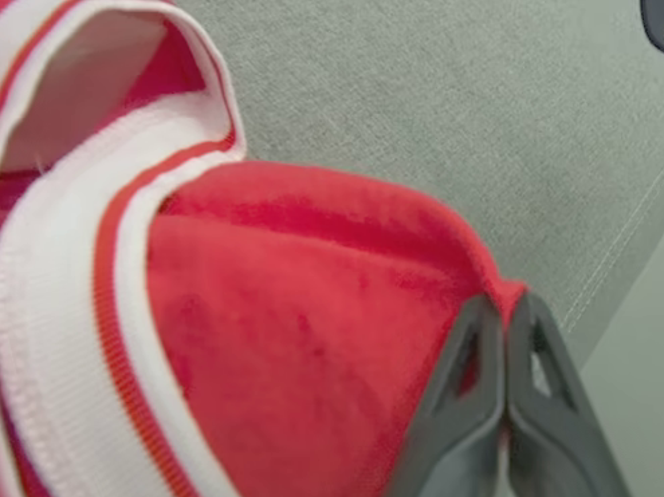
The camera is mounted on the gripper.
In this picture, how far from the camera is the spot at pixel (545, 133)? Give it in metres. Leave out the unit.
0.337

Give the depth of the spot at pixel (389, 121) relative to the camera. Give it in metres. Leave out the unit.
0.294

how far between the spot at pixel (436, 47) and the spot at pixel (436, 158)
Give it in metres. Leave out the unit.
0.083

